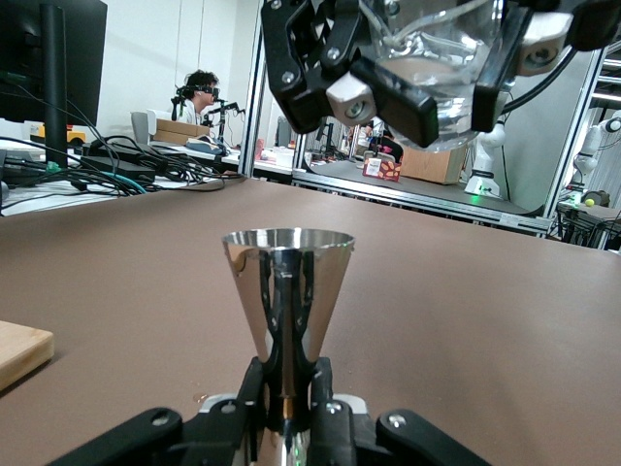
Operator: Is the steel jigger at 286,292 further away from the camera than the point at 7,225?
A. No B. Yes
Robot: A
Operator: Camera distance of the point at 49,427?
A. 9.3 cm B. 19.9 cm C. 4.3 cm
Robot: B
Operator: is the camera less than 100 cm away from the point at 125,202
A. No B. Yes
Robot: B
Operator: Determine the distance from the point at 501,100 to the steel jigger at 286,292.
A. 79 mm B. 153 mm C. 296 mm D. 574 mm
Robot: B
